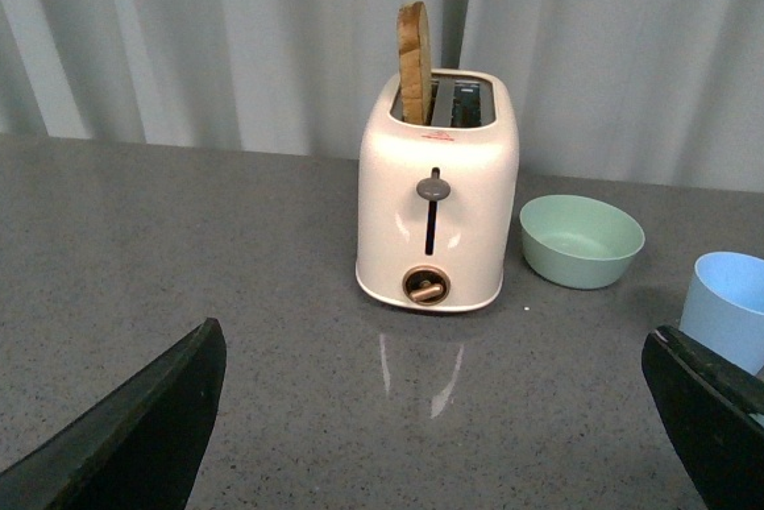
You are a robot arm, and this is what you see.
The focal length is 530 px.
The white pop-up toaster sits 0.275m from the gripper's fingertips.
